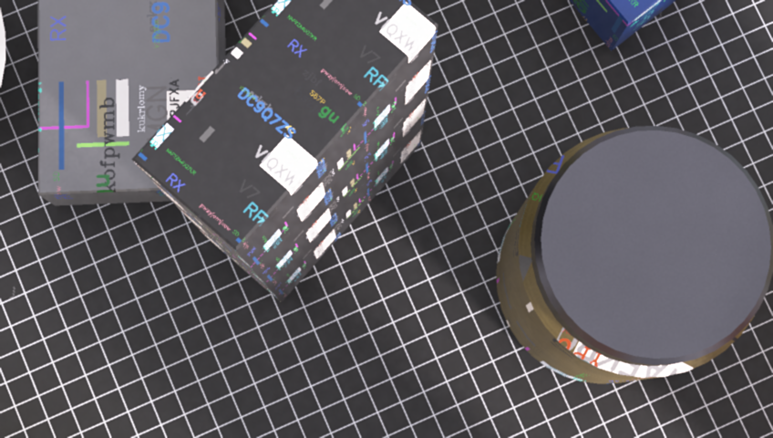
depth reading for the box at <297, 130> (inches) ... 15
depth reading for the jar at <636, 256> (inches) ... 17
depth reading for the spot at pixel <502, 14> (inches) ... 22
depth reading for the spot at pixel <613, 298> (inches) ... 17
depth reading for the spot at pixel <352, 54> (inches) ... 15
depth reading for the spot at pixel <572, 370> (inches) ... 20
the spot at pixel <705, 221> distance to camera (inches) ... 17
